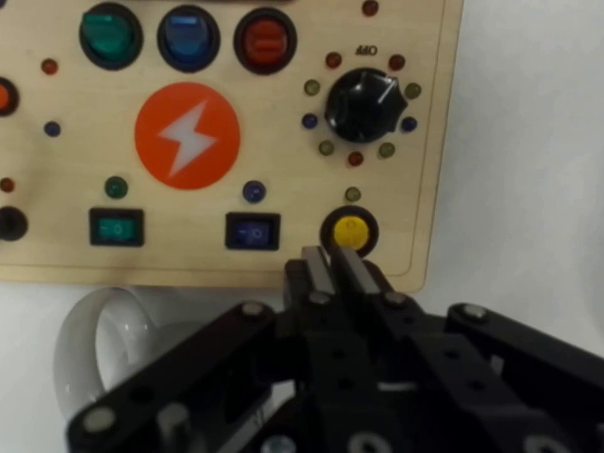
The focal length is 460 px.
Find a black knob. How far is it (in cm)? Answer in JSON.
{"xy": [365, 104], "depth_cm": 15.5}
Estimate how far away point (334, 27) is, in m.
0.165
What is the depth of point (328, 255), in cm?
18.2
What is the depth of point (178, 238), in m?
0.184
